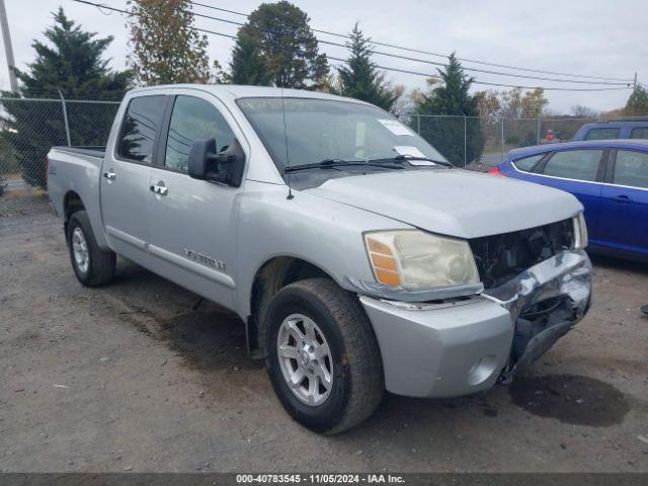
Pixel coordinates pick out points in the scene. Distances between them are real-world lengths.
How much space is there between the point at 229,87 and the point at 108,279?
8.83 feet

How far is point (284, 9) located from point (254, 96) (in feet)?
117

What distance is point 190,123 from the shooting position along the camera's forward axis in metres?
4.01

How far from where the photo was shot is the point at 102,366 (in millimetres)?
3865

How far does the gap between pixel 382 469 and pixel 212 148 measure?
204 centimetres

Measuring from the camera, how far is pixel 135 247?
4512mm

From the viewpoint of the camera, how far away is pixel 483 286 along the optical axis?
2.66 m

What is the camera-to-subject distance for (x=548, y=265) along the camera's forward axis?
10.1 feet

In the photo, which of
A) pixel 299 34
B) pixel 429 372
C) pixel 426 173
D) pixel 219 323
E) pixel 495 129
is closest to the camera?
pixel 429 372

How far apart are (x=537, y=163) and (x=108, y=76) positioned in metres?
11.1

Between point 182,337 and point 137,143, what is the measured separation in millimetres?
1668

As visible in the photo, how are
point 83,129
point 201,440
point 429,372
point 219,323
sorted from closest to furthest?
1. point 429,372
2. point 201,440
3. point 219,323
4. point 83,129

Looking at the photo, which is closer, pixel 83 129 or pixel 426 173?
pixel 426 173

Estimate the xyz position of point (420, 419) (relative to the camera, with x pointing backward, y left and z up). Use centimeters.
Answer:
(-316, -56, -103)

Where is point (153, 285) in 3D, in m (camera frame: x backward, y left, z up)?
(-5.73, 1.80, -0.44)

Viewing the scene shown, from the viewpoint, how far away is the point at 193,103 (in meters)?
3.98

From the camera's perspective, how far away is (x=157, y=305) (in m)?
5.14

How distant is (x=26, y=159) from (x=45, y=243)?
4.57 m

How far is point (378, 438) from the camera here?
9.71ft

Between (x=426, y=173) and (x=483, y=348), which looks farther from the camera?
(x=426, y=173)

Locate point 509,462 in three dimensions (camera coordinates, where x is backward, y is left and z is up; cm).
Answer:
(-274, -94, -110)

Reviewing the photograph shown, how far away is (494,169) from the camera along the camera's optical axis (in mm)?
7617

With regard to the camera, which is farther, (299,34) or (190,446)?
(299,34)
